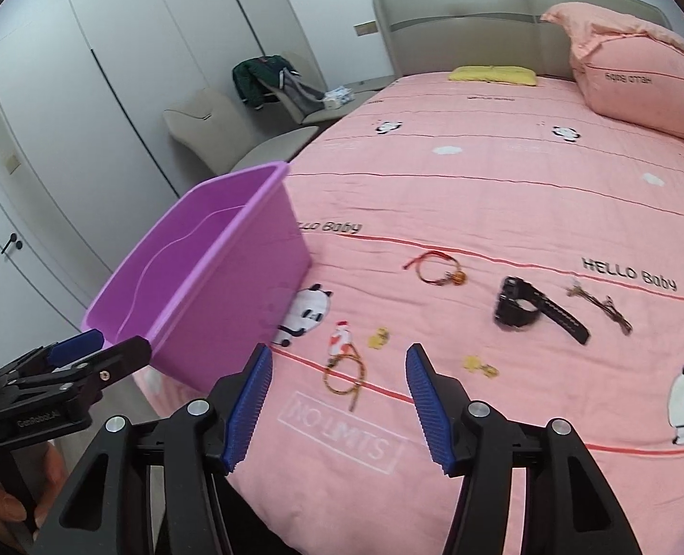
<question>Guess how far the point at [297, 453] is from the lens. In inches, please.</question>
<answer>Estimated at 11.5 in.</answer>
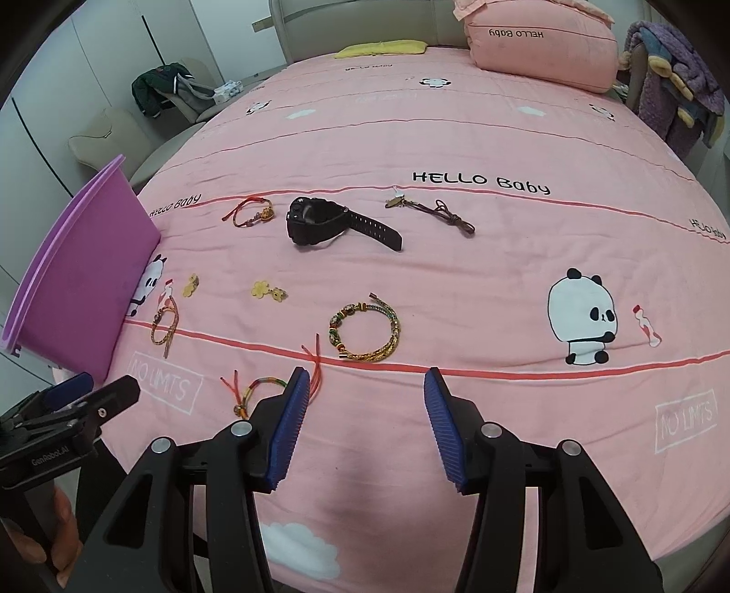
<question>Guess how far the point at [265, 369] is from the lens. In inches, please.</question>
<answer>Estimated at 9.3 in.</answer>
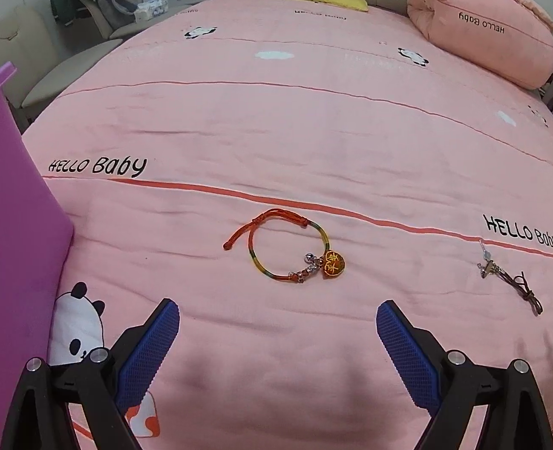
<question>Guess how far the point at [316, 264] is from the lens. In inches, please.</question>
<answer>Estimated at 8.1 in.</answer>
